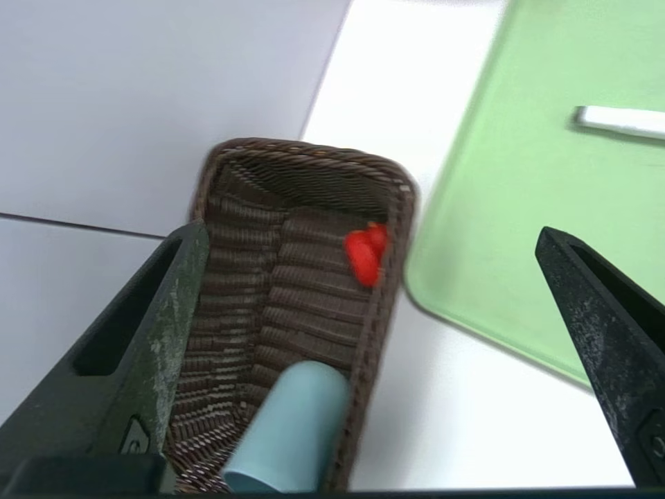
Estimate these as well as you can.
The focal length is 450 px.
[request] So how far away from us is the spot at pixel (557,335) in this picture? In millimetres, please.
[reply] 326 millimetres.
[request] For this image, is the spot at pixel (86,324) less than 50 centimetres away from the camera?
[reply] yep
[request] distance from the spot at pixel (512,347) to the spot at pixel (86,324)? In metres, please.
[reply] Looks like 0.338 metres.
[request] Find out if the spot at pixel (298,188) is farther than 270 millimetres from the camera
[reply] yep
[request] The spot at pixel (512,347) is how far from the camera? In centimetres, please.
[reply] I'd estimate 33.6 centimetres.
